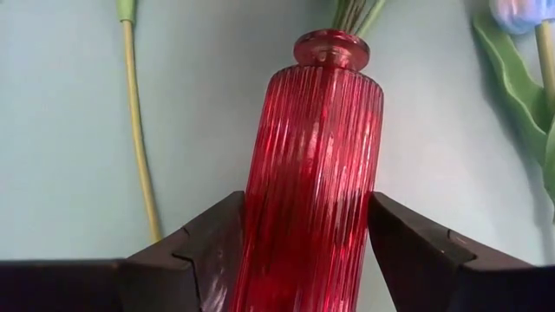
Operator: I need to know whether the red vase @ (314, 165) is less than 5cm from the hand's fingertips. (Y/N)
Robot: Y.
